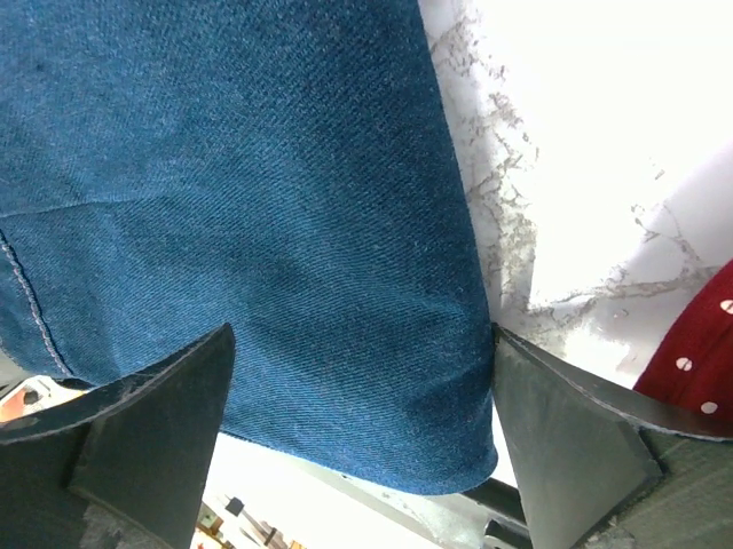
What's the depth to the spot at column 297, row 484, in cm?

Looks like 44.7 centimeters.

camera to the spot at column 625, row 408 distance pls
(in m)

Approximately 0.080 meters.

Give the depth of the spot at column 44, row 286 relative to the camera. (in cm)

The camera is 18.8 centimeters from the spot at column 44, row 286.

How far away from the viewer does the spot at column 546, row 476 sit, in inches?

The camera is 4.0 inches from the spot at column 546, row 476.

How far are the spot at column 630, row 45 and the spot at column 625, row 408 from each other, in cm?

Best guess: 6.5 centimeters.

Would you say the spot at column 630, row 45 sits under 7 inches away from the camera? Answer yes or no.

Yes.

